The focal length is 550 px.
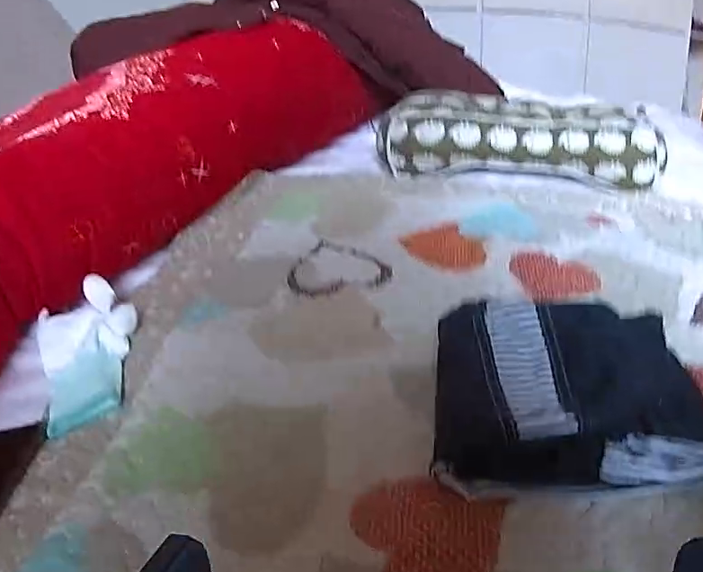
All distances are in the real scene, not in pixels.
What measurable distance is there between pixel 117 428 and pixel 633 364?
0.358m

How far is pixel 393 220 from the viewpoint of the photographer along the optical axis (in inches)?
25.50

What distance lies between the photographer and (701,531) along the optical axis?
0.795 ft

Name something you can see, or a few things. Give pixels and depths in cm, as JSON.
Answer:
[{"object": "tissue pack", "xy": [88, 385], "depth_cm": 40.4}, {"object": "dark blue pants", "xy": [573, 394], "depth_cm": 28.9}, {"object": "long red bolster", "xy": [43, 241], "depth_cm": 47.3}, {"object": "dark maroon garment", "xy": [322, 16], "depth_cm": 90.9}, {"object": "spotted green pillow", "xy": [524, 147], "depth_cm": 73.0}, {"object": "heart-patterned quilt", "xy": [358, 277], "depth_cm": 53.6}]

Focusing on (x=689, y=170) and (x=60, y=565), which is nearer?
(x=60, y=565)

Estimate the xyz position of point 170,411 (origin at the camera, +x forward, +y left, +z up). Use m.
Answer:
(0.384, 0.135, -0.087)

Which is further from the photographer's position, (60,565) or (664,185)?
(664,185)

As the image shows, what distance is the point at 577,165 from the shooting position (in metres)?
0.713

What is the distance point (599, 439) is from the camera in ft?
0.888

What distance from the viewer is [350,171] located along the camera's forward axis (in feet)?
2.609

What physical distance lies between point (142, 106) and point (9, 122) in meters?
0.257

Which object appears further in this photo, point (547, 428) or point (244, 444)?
point (244, 444)

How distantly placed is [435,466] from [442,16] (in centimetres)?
212.2

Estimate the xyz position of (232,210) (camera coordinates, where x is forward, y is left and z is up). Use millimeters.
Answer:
(722, 159, 103)

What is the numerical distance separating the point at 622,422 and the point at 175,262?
1.642 ft

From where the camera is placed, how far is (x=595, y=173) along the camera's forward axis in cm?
70.6

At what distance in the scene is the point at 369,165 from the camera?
866mm

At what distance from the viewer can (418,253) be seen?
56.8cm
